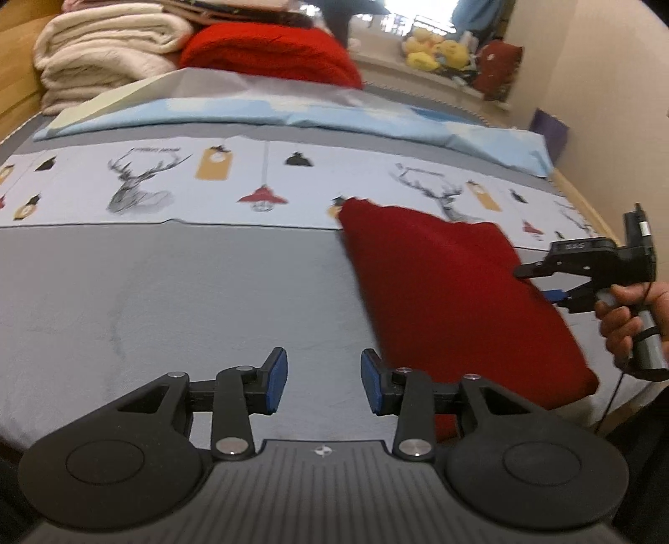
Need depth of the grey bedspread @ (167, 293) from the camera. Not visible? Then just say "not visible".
12.8 inches.

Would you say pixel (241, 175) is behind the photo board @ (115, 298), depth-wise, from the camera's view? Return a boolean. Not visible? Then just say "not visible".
not visible

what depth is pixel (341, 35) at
32.9 inches.

